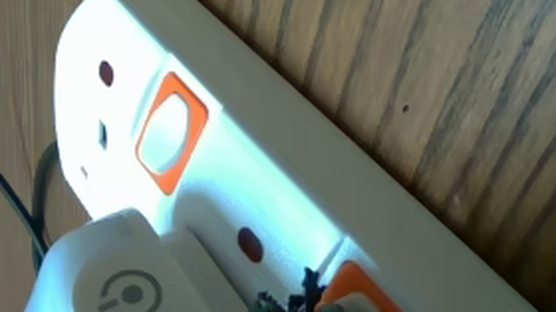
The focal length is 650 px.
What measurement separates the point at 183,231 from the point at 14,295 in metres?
0.343

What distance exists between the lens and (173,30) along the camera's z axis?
13.8 cm

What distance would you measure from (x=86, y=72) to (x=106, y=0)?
0.018 m

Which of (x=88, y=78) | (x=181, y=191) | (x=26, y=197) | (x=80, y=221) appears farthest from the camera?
(x=26, y=197)

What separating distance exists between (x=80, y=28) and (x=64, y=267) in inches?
2.56

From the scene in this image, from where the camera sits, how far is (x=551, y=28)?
84mm

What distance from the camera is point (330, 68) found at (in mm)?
123

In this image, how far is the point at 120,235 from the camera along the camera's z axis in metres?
0.113

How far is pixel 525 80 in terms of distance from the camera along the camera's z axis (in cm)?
9.0

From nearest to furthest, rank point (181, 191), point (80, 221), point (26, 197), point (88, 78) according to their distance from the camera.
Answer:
point (181, 191), point (88, 78), point (80, 221), point (26, 197)

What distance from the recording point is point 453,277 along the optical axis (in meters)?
0.102

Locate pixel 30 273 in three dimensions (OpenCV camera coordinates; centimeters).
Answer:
(-13.8, 6.5, 37.6)

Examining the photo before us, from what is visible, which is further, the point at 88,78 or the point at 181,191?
the point at 88,78

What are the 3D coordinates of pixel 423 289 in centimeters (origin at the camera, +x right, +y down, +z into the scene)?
(2.2, 2.0, 9.9)

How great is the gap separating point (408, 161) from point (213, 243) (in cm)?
3.9

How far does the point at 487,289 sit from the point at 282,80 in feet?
0.188

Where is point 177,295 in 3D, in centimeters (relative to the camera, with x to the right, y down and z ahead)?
(-1.6, 2.2, 10.7)

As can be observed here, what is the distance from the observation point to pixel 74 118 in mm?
165

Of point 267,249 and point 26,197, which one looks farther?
point 26,197

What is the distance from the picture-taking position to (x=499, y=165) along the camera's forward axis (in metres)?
0.099

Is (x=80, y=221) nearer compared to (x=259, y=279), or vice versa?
(x=259, y=279)

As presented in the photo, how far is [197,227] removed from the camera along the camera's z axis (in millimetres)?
127

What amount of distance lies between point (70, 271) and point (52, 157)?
0.185 m
